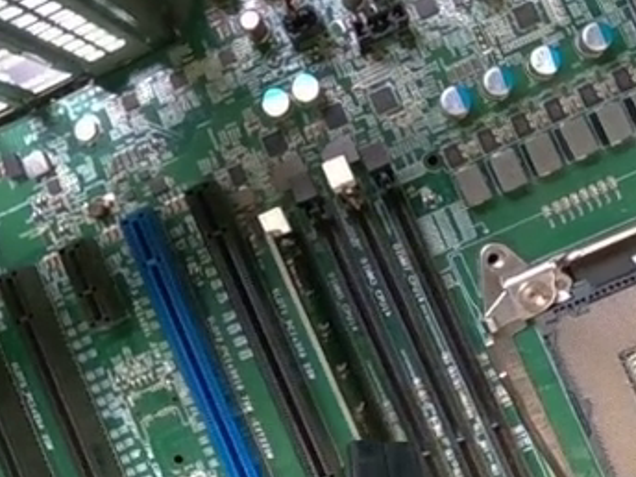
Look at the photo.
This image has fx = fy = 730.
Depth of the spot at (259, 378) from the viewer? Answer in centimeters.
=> 21.3 cm
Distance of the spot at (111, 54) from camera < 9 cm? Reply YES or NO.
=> NO
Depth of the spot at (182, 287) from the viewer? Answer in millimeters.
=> 209 mm
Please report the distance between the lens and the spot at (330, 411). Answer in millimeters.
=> 211 mm
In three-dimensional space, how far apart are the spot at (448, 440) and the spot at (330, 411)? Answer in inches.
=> 1.3 in
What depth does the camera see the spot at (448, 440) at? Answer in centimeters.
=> 20.4 cm
